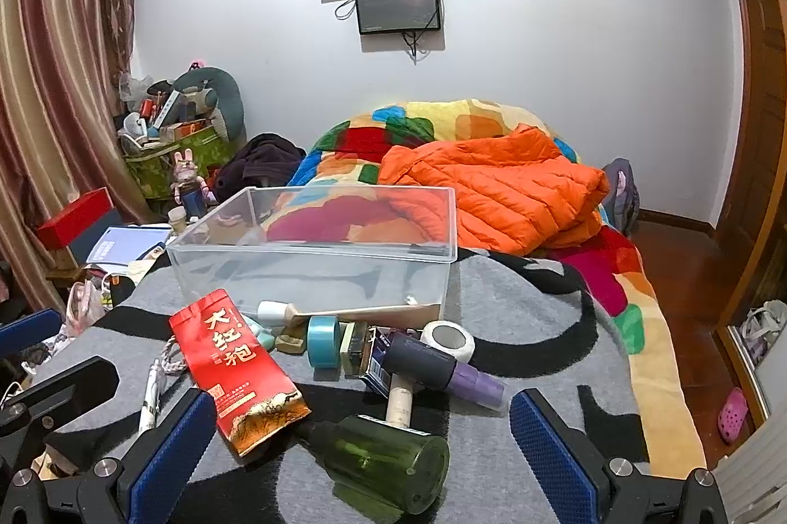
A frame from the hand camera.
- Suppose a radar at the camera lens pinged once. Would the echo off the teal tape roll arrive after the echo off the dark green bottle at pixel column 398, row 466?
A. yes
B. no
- A.
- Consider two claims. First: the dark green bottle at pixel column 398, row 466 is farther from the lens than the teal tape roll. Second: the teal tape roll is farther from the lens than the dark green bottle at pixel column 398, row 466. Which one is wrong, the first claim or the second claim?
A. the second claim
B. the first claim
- B.
